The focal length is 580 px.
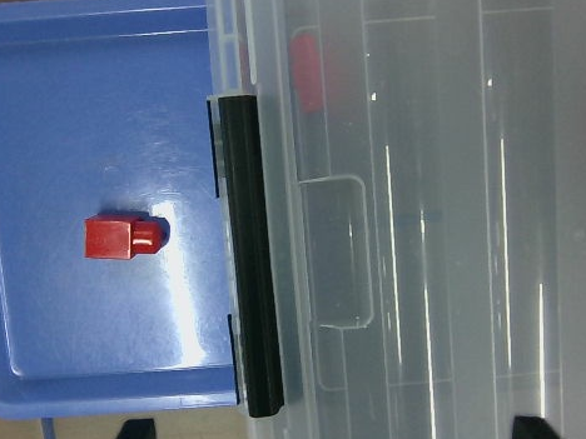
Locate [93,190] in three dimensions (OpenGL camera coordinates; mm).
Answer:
(-165, 24, -480)

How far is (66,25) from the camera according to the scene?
1.462 feet

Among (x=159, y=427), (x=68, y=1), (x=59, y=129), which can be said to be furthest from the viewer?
(x=159, y=427)

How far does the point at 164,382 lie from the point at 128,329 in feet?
0.178

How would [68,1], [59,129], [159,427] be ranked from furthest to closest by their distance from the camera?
[159,427], [59,129], [68,1]

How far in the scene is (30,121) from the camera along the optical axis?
18.57 inches

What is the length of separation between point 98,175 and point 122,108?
5.9 centimetres

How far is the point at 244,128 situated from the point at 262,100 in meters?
0.017

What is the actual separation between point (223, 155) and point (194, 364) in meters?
0.257

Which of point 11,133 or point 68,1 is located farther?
point 11,133

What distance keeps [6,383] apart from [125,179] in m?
0.201

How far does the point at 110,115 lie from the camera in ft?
1.546

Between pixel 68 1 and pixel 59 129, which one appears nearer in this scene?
pixel 68 1

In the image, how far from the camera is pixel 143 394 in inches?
19.05

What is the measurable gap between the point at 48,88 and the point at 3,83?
3.7 cm

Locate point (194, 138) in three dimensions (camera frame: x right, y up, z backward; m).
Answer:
(-0.080, 0.067, -0.474)

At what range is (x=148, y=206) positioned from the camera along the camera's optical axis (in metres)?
0.482

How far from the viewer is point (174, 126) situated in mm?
472

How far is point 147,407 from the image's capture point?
18.97 inches

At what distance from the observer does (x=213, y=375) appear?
1.626ft

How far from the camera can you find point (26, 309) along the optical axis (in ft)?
1.625

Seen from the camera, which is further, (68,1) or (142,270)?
(142,270)

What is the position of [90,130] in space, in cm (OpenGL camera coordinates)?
(-16.5, 7.3, -47.3)
